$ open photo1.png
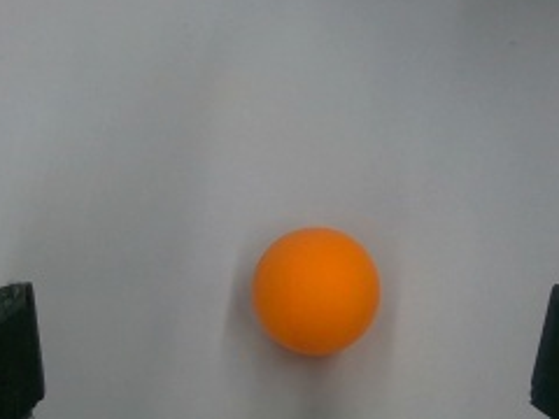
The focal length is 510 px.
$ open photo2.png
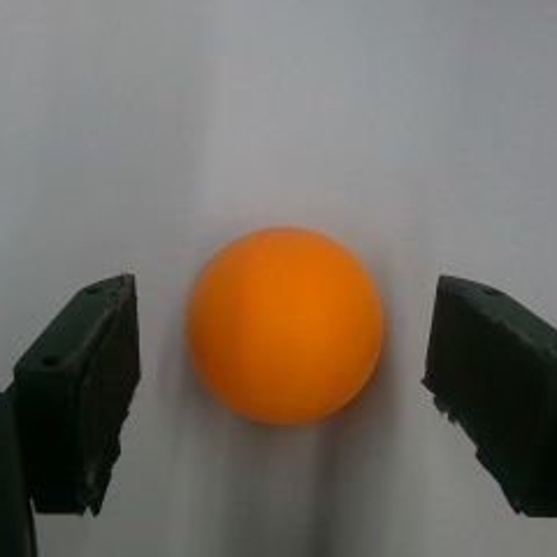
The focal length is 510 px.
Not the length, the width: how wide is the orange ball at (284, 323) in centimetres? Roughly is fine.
Looks like 4 centimeters.

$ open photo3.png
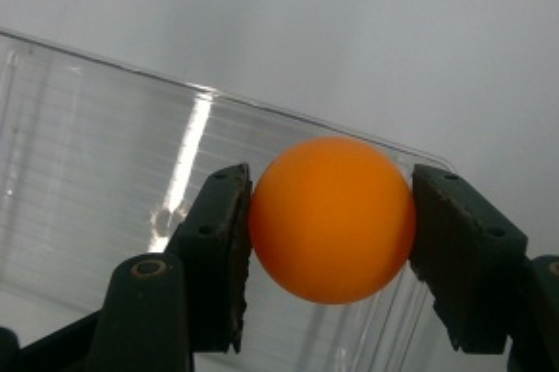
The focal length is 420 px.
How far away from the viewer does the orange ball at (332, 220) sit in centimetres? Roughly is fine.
The depth is 8 centimeters.

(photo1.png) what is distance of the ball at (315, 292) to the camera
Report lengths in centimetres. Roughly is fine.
It's roughly 15 centimeters from the lens.

